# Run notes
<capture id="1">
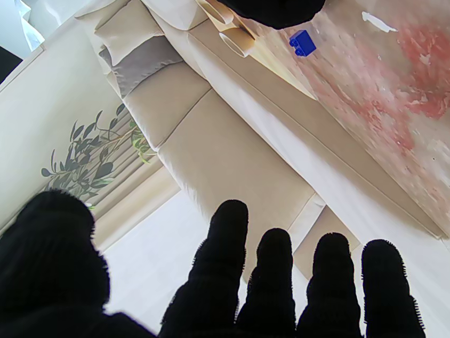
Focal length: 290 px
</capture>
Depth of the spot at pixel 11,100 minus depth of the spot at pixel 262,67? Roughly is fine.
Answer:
Around 28 centimeters
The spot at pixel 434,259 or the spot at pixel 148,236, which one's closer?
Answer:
The spot at pixel 434,259
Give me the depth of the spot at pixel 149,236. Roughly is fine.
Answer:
Around 65 centimeters
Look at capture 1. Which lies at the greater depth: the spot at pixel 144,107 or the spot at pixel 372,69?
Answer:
The spot at pixel 144,107
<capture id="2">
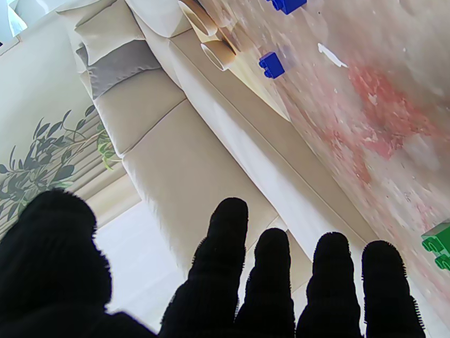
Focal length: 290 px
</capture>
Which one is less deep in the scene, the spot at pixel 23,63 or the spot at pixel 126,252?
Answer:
The spot at pixel 126,252
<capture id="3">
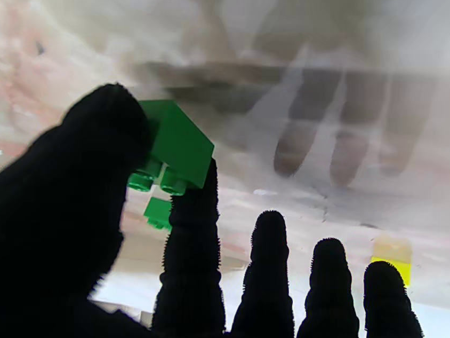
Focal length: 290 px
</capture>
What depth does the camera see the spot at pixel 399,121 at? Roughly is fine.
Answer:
Around 9 centimeters
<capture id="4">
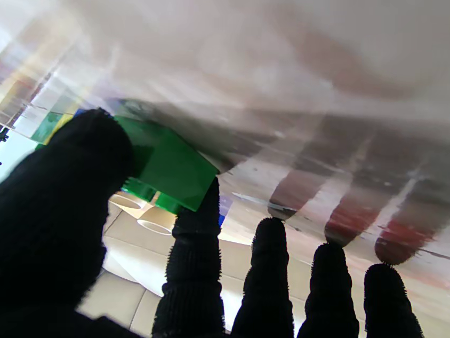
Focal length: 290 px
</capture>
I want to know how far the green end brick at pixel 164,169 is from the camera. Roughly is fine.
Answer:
Around 9 centimeters
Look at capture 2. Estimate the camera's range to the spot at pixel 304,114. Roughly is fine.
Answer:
Around 44 centimeters
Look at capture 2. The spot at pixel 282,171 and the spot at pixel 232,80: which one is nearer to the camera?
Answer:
The spot at pixel 282,171
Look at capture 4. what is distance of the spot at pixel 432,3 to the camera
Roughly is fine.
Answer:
Around 3 centimeters
